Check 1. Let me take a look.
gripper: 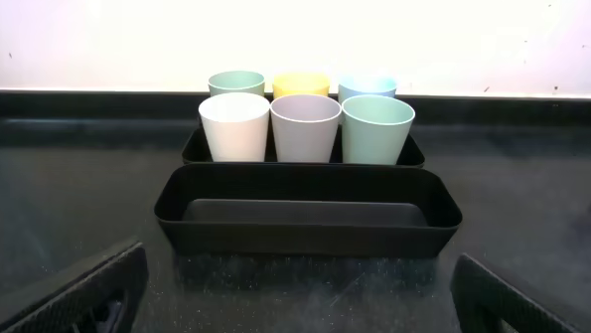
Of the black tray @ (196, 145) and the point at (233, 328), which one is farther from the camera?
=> the black tray @ (196, 145)
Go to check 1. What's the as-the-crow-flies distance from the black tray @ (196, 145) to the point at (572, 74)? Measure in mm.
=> around 545 millimetres
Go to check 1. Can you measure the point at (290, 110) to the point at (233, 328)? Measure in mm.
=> around 239 millimetres
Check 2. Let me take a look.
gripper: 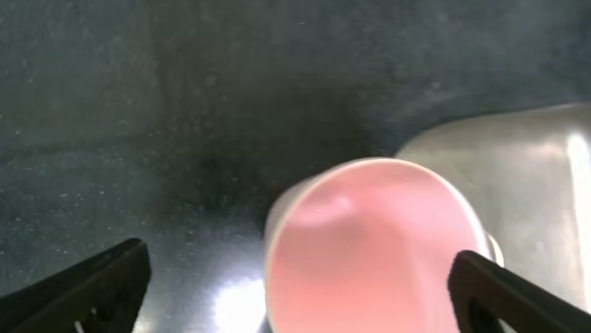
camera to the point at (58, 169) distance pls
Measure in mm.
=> around 150 millimetres
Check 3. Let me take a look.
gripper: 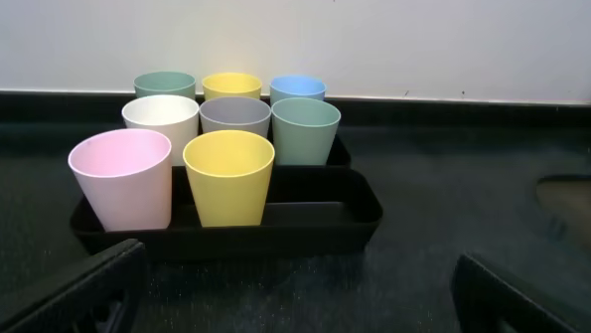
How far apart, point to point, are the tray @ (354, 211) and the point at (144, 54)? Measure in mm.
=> around 351 millimetres
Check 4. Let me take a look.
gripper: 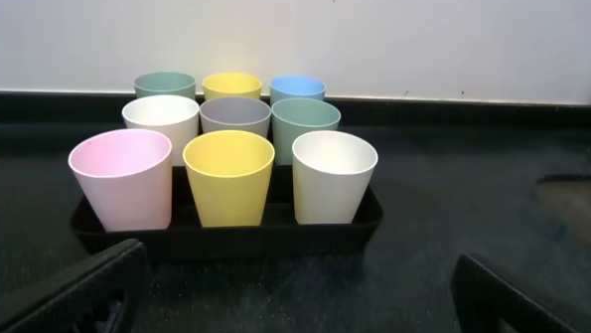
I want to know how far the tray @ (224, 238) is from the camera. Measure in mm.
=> around 264 millimetres
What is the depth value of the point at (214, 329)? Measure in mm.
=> around 228 millimetres
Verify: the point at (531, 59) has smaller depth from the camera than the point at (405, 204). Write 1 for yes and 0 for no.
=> 0
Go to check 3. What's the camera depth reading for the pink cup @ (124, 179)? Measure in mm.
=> around 231 millimetres
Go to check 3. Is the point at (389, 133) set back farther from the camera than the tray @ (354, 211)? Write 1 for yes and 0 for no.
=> 1
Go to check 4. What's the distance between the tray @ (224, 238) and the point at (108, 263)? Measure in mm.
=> around 188 millimetres
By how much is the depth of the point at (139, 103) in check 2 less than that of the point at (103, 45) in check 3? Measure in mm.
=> 260 millimetres
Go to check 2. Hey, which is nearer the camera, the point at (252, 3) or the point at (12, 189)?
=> the point at (12, 189)
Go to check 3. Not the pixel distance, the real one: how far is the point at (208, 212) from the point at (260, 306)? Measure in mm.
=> around 84 millimetres
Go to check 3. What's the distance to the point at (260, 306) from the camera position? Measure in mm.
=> around 246 millimetres
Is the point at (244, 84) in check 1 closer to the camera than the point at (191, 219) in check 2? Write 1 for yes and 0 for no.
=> 0
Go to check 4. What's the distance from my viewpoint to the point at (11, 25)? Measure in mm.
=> around 393 millimetres
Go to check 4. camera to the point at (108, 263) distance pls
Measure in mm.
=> around 80 millimetres
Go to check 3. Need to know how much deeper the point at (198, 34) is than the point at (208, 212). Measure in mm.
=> around 173 millimetres
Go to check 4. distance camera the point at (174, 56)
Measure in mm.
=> around 442 millimetres
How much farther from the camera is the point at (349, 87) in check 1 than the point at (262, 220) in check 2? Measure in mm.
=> 238 millimetres
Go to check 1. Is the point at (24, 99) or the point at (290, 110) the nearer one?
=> the point at (290, 110)
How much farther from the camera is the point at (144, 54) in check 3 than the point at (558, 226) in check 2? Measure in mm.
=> 200 millimetres
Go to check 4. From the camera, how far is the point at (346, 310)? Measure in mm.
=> around 250 millimetres
